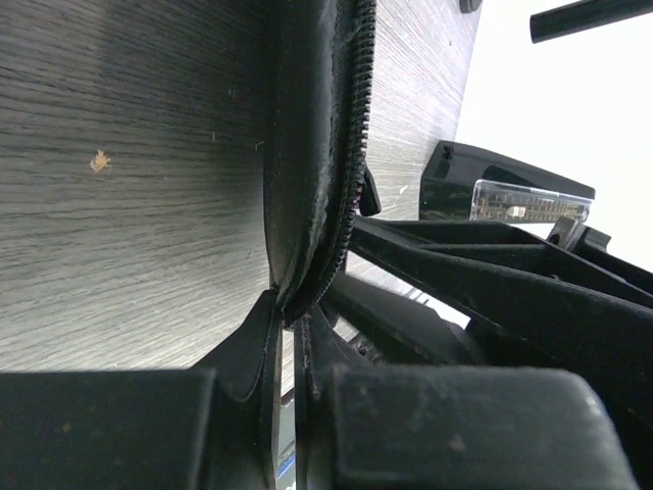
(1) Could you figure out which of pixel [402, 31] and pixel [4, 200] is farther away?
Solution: pixel [402, 31]
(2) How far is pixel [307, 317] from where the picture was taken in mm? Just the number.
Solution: 113
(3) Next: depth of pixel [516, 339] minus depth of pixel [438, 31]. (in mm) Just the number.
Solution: -378
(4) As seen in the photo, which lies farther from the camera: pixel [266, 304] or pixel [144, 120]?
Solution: pixel [144, 120]
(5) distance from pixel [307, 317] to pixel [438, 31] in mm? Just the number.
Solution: 487
